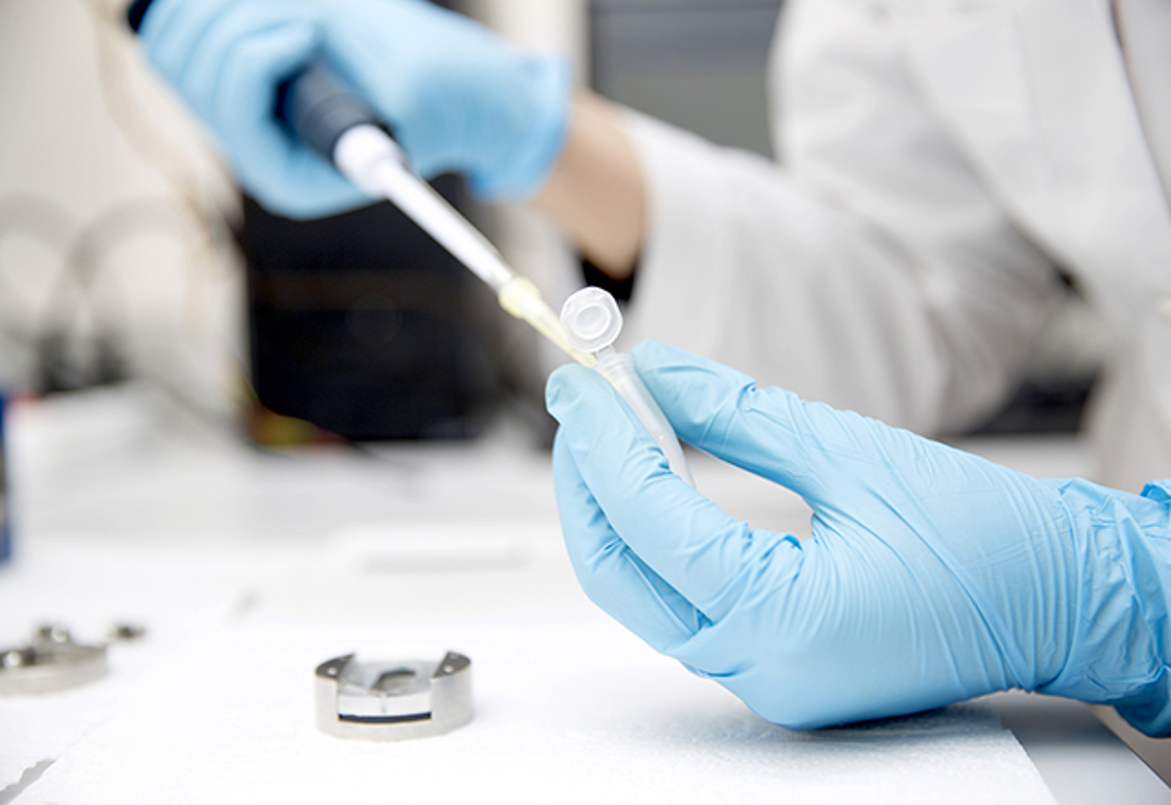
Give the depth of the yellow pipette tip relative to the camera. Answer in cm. 40.6 centimeters.
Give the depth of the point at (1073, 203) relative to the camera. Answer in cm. 52.7 centimeters.
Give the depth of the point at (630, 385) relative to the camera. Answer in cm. 38.9 centimeters.
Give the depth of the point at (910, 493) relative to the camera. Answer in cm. 36.8 centimeters.
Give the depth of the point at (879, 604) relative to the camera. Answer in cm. 35.1 centimeters.
